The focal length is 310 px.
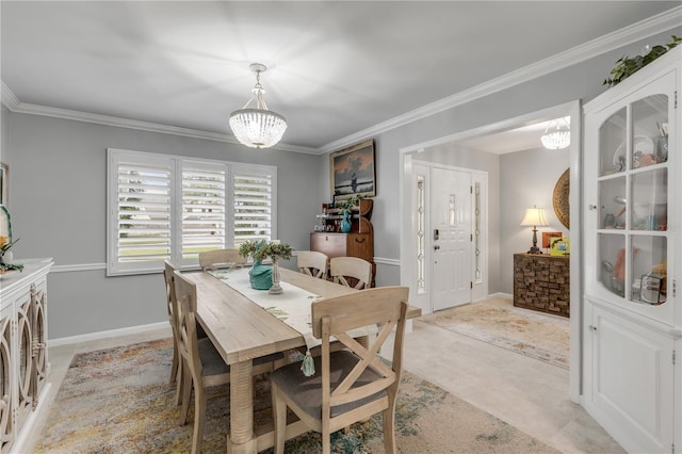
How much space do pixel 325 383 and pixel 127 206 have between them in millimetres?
3621

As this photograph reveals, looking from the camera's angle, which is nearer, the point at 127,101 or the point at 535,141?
the point at 127,101

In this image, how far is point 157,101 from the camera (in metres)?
3.19

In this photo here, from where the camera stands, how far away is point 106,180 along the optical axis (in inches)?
144

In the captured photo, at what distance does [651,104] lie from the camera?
1.69 m

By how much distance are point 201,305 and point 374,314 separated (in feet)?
3.98

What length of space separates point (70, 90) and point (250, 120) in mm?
2015

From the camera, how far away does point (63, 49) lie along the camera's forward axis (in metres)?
2.23

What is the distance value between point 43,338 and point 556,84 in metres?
4.38

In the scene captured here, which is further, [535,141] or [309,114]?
[535,141]

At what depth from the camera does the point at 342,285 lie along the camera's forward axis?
8.83 feet

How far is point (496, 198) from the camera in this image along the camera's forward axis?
560cm

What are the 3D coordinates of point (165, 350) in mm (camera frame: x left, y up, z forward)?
(1861, -1307, 3299)

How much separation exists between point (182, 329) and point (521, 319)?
426 centimetres

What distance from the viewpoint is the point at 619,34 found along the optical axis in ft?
6.68

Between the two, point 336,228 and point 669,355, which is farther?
point 336,228

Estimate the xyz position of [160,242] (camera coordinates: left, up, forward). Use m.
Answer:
(2.29, -0.20, 3.94)

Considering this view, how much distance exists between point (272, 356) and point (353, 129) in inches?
124

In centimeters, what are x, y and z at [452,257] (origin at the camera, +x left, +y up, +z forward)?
(-176, -48, 491)

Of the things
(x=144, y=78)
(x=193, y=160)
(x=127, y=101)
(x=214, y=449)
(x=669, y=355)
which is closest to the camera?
(x=669, y=355)

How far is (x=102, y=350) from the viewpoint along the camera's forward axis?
10.8 ft

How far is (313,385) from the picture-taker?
1.55 m

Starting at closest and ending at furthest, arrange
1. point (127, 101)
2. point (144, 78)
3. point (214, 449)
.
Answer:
1. point (214, 449)
2. point (144, 78)
3. point (127, 101)
